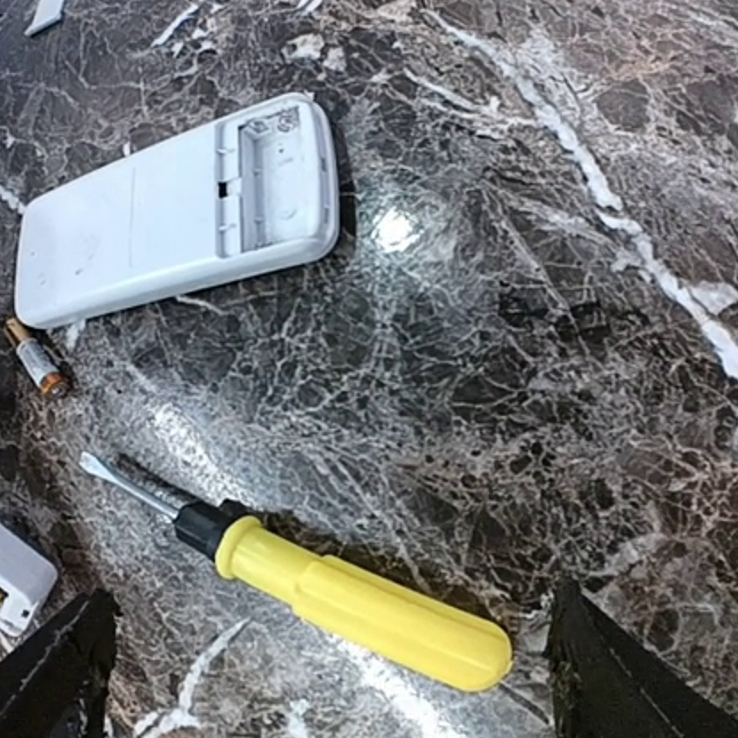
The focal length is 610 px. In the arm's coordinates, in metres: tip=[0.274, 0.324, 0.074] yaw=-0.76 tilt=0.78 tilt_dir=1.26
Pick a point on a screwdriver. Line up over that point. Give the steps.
Screwdriver: pixel (459, 649)
Spot straight below the gripper: (427, 572)
Error right in the picture ≈ 0.012 m
Error up in the picture ≈ -0.017 m
Picture right, in the arm's axes = (cos(yaw), sin(yaw)) = (cos(-0.76), sin(-0.76)) = (0.725, -0.689)
Picture up, in the arm's axes = (-sin(yaw), cos(yaw)) = (0.689, 0.725)
Move = error right · picture right + error up · picture up = 0.012 · (0.725, -0.689) + (-0.017) · (0.689, 0.725) = (-0.003, -0.021) m
Target = tip + move = (0.274, 0.324) + (-0.003, -0.021) = (0.271, 0.303) m
Length of the move = √((-0.003)² + (-0.021)²) = 0.021 m
Lined up to begin with (within 0.02 m)? 0.021 ≥ 0.02, so no
